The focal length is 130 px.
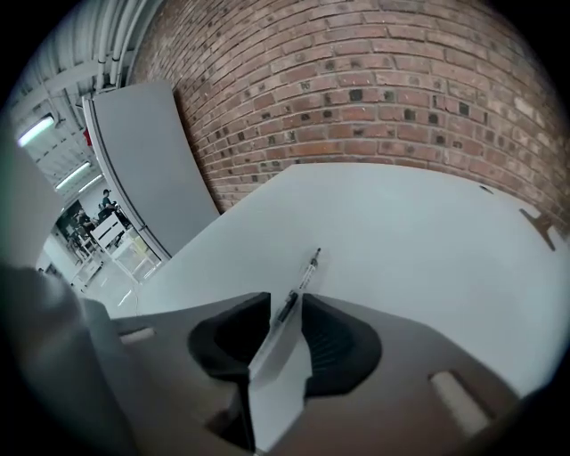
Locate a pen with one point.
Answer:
(307,274)

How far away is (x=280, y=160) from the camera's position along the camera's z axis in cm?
58.6

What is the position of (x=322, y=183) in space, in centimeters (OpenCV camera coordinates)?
(9.5, -10.9, 32.8)

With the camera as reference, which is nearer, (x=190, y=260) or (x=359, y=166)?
(x=190, y=260)

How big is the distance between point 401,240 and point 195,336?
22.4 centimetres

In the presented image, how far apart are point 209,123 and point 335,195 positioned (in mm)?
849

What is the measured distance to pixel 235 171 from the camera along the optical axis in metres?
0.765

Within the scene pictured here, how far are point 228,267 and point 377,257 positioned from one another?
0.189 metres

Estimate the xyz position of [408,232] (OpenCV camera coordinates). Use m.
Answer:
(0.178, 0.010, 0.154)

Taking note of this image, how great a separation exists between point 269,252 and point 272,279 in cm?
4.2

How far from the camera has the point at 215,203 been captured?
111.1 cm

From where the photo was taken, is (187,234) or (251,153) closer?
(251,153)

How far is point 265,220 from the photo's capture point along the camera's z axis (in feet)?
0.791

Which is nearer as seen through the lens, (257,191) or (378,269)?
(378,269)

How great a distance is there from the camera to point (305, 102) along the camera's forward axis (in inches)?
15.18

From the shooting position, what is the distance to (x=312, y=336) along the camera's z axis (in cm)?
8.4

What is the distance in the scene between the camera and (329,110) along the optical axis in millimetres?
370

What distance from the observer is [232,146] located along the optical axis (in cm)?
65.4
